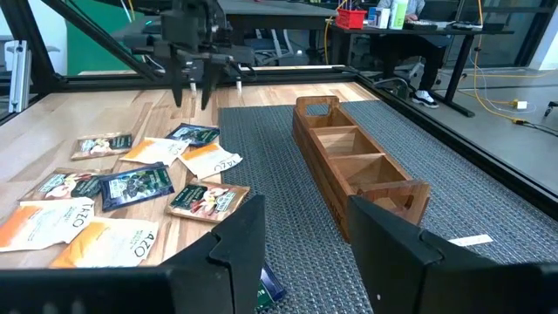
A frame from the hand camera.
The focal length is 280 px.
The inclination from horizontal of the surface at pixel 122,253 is 1 deg.
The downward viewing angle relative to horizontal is 32 deg.
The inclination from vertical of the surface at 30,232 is 89 deg.
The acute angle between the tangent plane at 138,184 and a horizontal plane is 2 deg.
